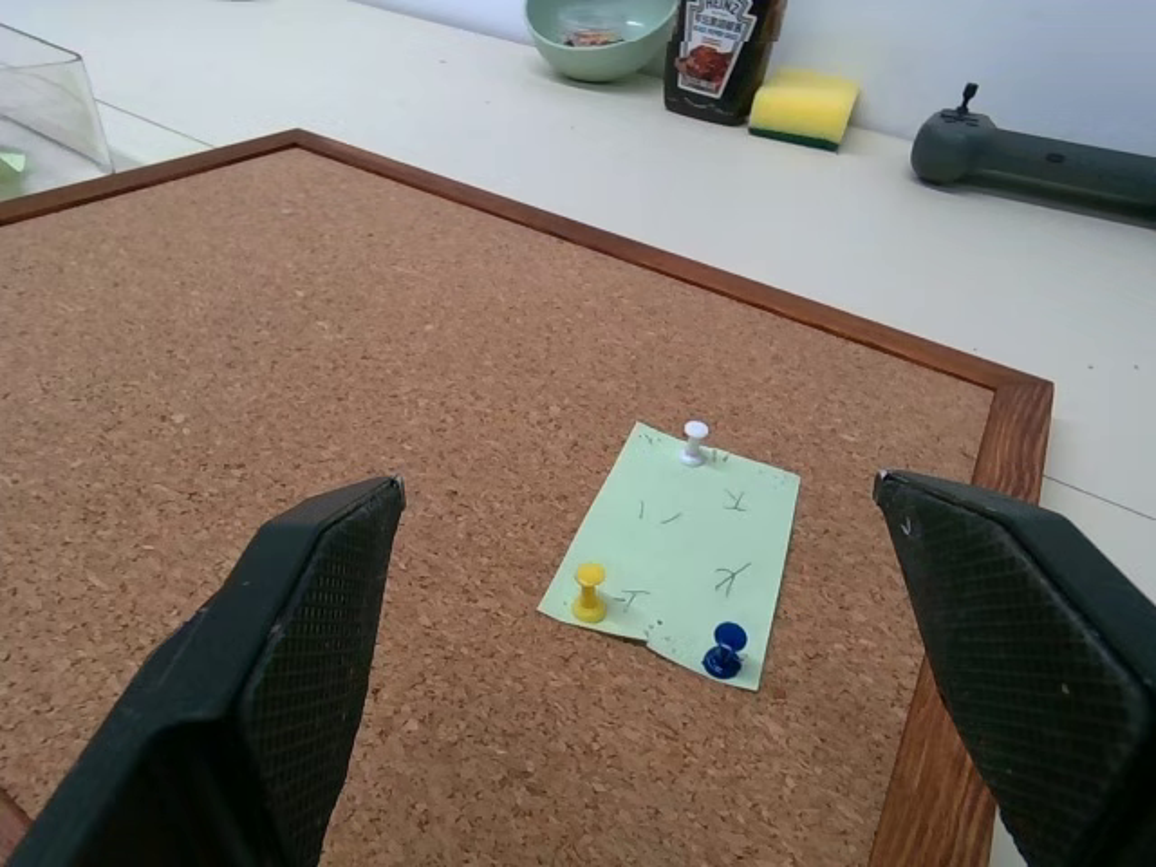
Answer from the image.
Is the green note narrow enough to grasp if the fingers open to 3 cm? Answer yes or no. No
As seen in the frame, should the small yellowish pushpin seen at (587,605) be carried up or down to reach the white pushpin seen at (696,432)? Up
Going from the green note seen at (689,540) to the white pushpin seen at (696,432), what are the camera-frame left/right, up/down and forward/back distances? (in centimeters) 0.5 cm right, 2.8 cm up, 1.8 cm forward
